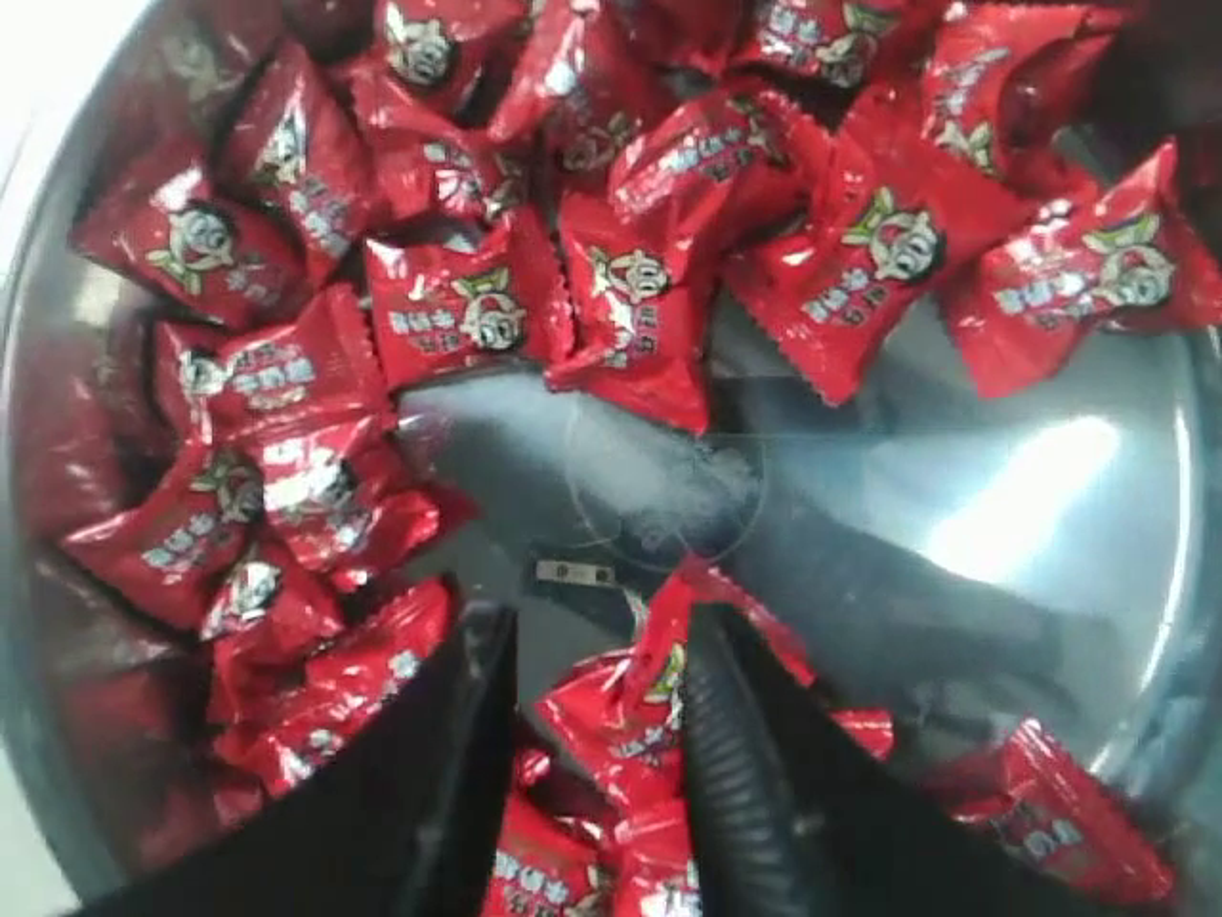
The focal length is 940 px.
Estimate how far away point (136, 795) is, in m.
0.170
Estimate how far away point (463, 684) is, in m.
0.092
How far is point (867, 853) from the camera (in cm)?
6.7
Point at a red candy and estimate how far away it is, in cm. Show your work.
Pixel: (226, 390)
Edge pixels: (157, 395), (371, 346)
Size in the image = sqrt((371 - 157)^2 + (395 - 346)^2) = 220 px
Real size: about 4.3 cm
Depth = focal length * real size / size in the image = 940 * 4.3 / 220 = 18.4 cm
